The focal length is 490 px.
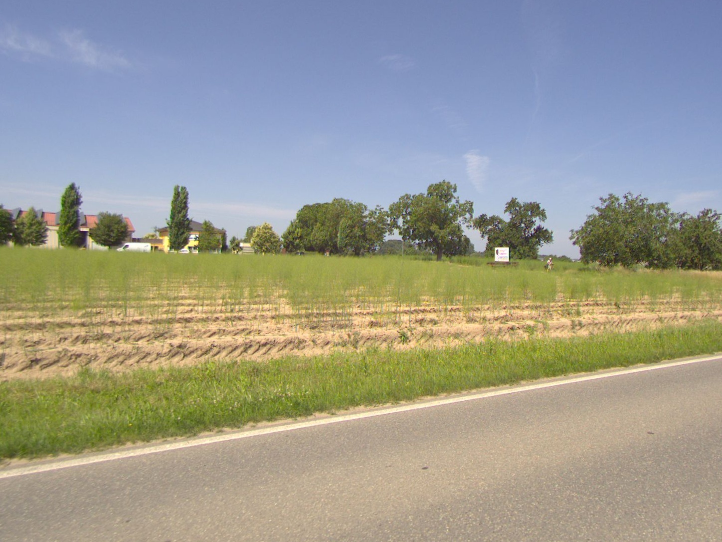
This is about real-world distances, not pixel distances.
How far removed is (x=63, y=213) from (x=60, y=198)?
2.33 metres

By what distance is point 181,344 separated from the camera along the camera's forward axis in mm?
8332

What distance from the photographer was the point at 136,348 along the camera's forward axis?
791cm

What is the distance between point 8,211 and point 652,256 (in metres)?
86.3

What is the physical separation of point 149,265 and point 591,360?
18329 millimetres

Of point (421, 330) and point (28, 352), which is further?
point (421, 330)

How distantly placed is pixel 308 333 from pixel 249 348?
126 cm

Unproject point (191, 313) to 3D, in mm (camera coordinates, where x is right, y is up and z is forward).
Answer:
(-4272, -1034, 12271)

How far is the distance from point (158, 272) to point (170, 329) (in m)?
10.2

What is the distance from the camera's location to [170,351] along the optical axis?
323 inches

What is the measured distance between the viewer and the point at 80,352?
7525mm

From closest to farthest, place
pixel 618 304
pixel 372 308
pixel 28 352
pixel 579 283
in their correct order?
pixel 28 352
pixel 372 308
pixel 618 304
pixel 579 283

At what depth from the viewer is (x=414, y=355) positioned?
7895 millimetres

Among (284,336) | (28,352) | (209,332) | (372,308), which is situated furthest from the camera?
(372,308)

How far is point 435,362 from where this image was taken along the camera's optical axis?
7.62m

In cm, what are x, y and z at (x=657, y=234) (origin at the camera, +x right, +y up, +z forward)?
(3178, 376, 5353)

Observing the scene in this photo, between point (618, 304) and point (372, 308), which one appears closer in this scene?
point (372, 308)

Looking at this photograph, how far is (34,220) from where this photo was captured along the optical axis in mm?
74170

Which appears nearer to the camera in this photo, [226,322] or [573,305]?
[226,322]

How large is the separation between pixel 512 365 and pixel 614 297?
1357 cm

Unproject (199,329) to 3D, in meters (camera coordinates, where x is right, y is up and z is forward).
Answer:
(-3.48, -1.21, 10.48)

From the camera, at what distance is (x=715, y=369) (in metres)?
7.60

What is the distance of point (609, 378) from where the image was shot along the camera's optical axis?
268 inches
